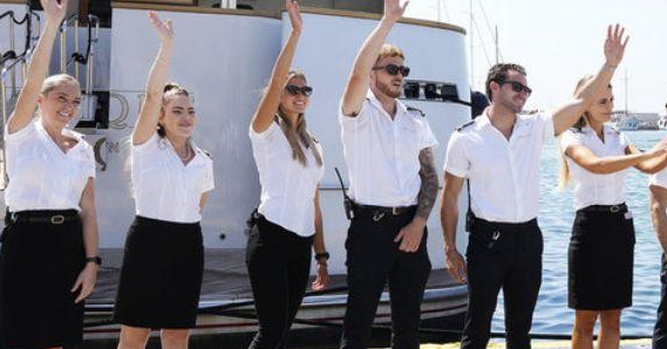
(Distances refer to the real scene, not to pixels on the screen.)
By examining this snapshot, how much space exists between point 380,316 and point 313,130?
1674 millimetres

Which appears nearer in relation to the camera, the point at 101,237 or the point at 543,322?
the point at 101,237

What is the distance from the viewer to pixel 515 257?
173 inches

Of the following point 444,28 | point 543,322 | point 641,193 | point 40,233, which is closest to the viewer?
point 40,233

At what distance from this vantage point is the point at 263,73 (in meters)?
8.86

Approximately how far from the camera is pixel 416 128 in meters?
4.46

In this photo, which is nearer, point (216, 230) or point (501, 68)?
point (501, 68)

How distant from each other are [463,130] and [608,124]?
2.55 feet

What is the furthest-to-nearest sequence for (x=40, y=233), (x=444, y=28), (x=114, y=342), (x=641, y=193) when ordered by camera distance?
(x=641, y=193)
(x=444, y=28)
(x=114, y=342)
(x=40, y=233)

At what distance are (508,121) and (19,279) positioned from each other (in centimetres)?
211

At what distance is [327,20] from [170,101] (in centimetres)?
411

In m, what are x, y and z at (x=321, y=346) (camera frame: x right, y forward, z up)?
(-0.08, 7.65, -1.29)

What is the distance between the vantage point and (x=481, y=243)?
440cm

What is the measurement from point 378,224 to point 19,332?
1452 mm

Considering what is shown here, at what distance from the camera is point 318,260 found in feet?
15.5

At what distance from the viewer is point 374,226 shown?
433cm

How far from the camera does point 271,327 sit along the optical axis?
14.0 feet

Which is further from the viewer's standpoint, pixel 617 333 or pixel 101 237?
pixel 101 237

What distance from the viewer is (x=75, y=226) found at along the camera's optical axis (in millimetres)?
4161

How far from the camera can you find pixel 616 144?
457cm

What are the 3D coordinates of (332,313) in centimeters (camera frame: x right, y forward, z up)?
(0, 747, -102)

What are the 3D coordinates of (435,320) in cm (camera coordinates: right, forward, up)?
(80, 790, -115)

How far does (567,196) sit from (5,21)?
31452 mm
